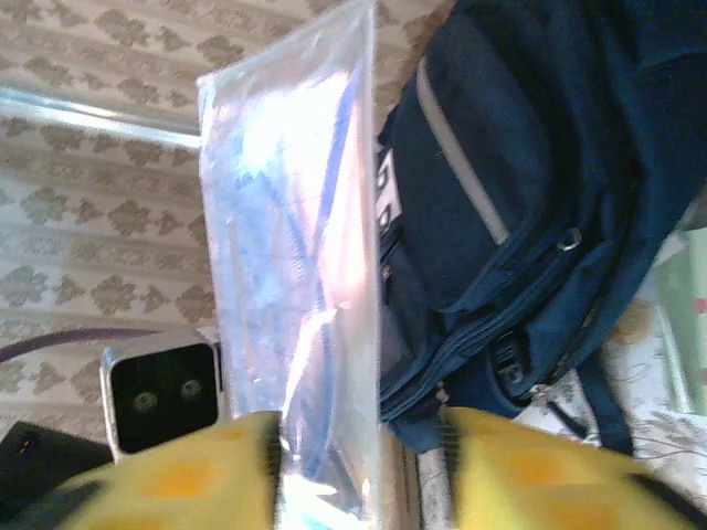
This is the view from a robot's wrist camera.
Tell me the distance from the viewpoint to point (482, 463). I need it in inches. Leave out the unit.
2.6

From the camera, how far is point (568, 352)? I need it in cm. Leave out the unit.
28.1

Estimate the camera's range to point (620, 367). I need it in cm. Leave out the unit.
26.5

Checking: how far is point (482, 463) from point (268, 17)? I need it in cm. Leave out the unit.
64.4

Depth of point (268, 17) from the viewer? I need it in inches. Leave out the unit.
22.8

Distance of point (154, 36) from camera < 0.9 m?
Yes

